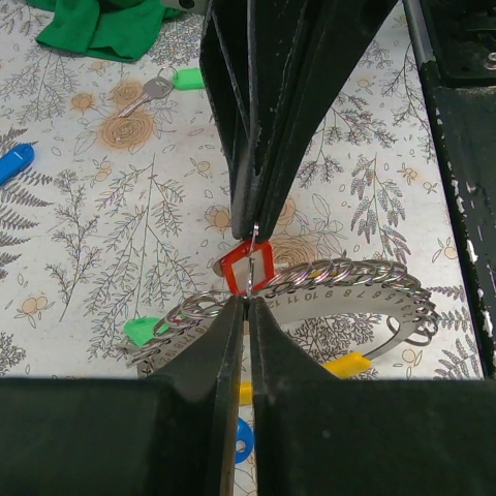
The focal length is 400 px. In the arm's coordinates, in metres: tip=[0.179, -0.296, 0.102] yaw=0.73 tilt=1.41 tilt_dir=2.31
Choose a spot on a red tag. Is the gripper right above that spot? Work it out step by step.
Red tag: at (235, 266)
Where the gripper would land: (259, 366)
Error right in the picture: about -0.003 m
Error up in the picture: about 0.012 m
Picture right, in the arm's axes = (cos(yaw), sin(yaw)) = (cos(0.73), sin(0.73)) = (0.745, 0.667)
Picture up, in the arm's axes = (-sin(yaw), cos(yaw)) = (-0.667, 0.745)
Move = error right * picture right + error up * picture up = -0.003 * (0.745, 0.667) + 0.012 * (-0.667, 0.745) = (-0.010, 0.007) m
New position = tip + move = (0.179, -0.296) + (-0.010, 0.007) = (0.169, -0.289) m
Length of the move = sqrt((-0.010)^2 + 0.007^2) = 0.012 m
Lined up (within 0.02 m)? 0.012 < 0.02, so yes
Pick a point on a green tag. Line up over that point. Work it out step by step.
Green tag: at (186, 78)
Where the gripper would land: (259, 366)
Error right in the picture: about -0.057 m
Error up in the picture: about 0.236 m
Picture right, in the arm's axes = (cos(yaw), sin(yaw)) = (cos(0.73), sin(0.73)) = (0.745, 0.667)
Picture up, in the arm's axes = (-sin(yaw), cos(yaw)) = (-0.667, 0.745)
Move = error right * picture right + error up * picture up = -0.057 * (0.745, 0.667) + 0.236 * (-0.667, 0.745) = (-0.200, 0.138) m
New position = tip + move = (0.179, -0.296) + (-0.200, 0.138) = (-0.021, -0.158) m
Length of the move = sqrt((-0.200)^2 + 0.138^2) = 0.243 m
Lined up before moving (within 0.02 m)? 0.243 >= 0.02, so no
